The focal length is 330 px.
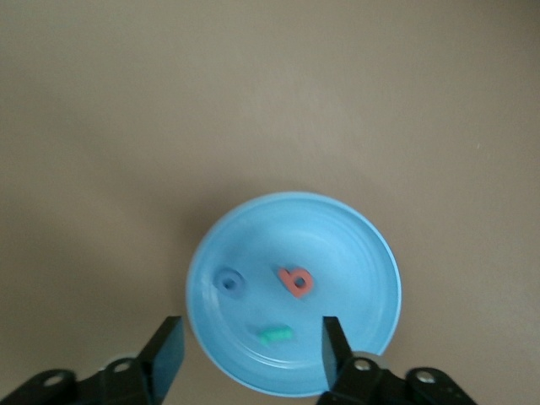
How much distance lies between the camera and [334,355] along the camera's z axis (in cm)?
12.0

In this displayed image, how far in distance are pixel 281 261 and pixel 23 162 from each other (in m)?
0.269

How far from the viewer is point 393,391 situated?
0.103m

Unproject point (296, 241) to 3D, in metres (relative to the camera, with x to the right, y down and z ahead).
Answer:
(0.023, 0.034, 0.318)

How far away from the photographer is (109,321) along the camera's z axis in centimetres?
33.3

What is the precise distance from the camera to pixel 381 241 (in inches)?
11.69

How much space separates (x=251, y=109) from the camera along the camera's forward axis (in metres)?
0.309

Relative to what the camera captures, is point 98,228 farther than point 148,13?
Yes

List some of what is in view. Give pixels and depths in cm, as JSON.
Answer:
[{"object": "plate", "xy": [363, 253], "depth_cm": 31.6}]

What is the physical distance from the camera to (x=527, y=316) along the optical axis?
33.0cm

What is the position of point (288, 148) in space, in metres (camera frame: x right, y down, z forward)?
(0.015, -0.055, 0.313)

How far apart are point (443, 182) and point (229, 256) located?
0.219 metres

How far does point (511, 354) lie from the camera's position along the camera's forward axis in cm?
33.5

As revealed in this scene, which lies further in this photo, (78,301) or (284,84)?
(78,301)

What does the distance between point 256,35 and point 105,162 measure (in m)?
0.188

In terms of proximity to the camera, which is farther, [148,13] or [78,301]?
[78,301]

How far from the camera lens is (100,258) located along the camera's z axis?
326 mm

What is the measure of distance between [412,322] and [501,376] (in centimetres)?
11.3
